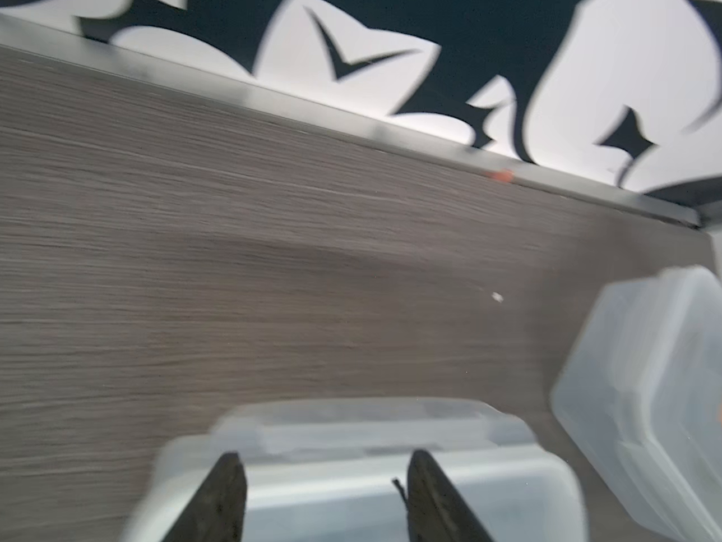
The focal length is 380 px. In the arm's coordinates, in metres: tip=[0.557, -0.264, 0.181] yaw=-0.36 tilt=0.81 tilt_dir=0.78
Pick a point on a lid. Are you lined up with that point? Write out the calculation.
Lid: at (710, 403)
Going straight down, the gripper lands at: (219, 407)
Offset right in the image ≈ 0.372 m
Offset up in the image ≈ -0.005 m
Image right, in the arm's axes = (cos(yaw), sin(yaw)) = (cos(-0.36), sin(-0.36)) = (0.936, -0.352)
Image up, in the arm's axes = (-sin(yaw), cos(yaw)) = (0.352, 0.936)
Move = offset right * image right + offset up * image up = 0.372 * (0.936, -0.352) + (-0.005) * (0.352, 0.936) = (0.346, -0.136) m
Target = tip + move = (0.557, -0.264) + (0.346, -0.136) = (0.903, -0.400) m
Distance to move = sqrt(0.346^2 + (-0.136)^2) = 0.372 m
Lined up (within 0.02 m)? 0.372 >= 0.02, so no
